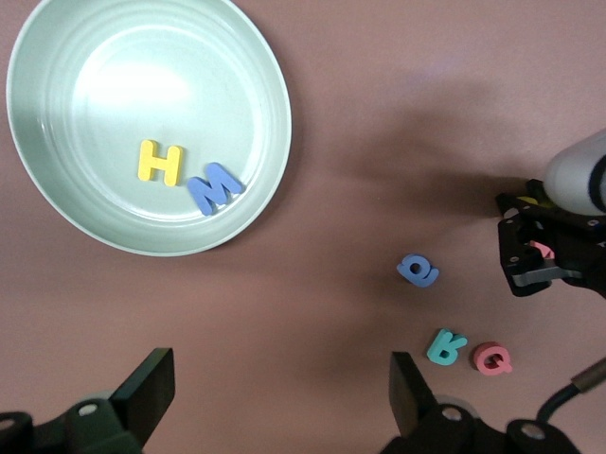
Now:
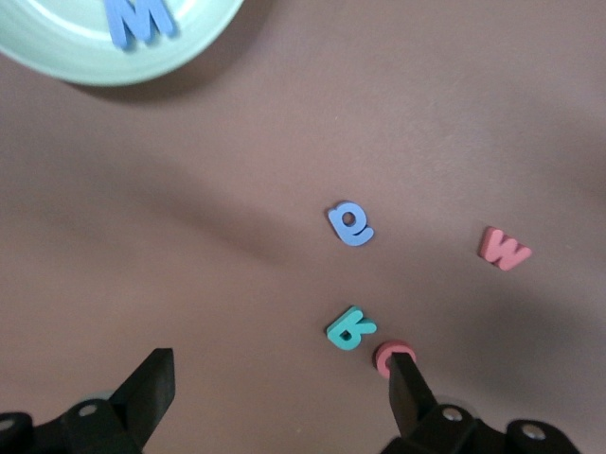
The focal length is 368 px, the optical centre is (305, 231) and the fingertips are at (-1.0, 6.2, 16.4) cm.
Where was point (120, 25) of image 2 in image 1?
[204, 200]
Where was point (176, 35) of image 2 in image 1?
[243, 190]
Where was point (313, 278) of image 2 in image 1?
[403, 319]
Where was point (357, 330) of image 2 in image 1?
[452, 347]
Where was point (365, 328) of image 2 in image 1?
[457, 343]
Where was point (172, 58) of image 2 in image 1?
[249, 210]
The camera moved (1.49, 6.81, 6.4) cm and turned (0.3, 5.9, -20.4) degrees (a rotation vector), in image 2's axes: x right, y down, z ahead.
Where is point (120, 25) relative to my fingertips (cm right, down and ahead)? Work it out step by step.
In image 1: (204, 200)
Lens distortion: small
With the camera's turn undone = (204, 200) rotated by (-0.3, -5.9, 20.4) degrees = (180, 160)
Disparity in y = 160 - 25 = 135 px
Pixels from centre = 160 - 231 = -71 px
Depth = (focal length * move down - pixels from centre * move ahead) / disparity = (368 * 6.81 - (-71) * 6.4) / 135 = (2506.08 - (-454.4)) / 135 = 2960.48 / 135 = 21.9 cm
Right of the camera ~ -11.2 cm
Down from the camera ~ -12.4 cm
Offset = (right, down, depth) - fingertips = (-11.2, -12.4, 21.9) - (-1.0, 6.2, 16.4) = (-10.2, -18.6, 5.5) cm
If I closed now, would that point be between the fingertips? no
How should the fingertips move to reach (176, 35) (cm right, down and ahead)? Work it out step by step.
In image 1: (243, 190)
Lens distortion: small
With the camera's turn undone = (243, 190) rotated by (-0.3, -5.9, 20.4) degrees = (222, 165)
Disparity in y = 165 - 35 = 130 px
Pixels from centre = 165 - 231 = -66 px
Depth = (focal length * move down - pixels from centre * move ahead) / disparity = (368 * 6.81 - (-66) * 6.4) / 130 = (2506.08 - (-422.4)) / 130 = 2928.48 / 130 = 22.5 cm
Right of the camera ~ -8.0 cm
Down from the camera ~ -12.1 cm
Offset = (right, down, depth) - fingertips = (-8.0, -12.1, 22.5) - (-1.0, 6.2, 16.4) = (-7.0, -18.3, 6.1) cm
If I closed now, would that point be between the fingertips? no
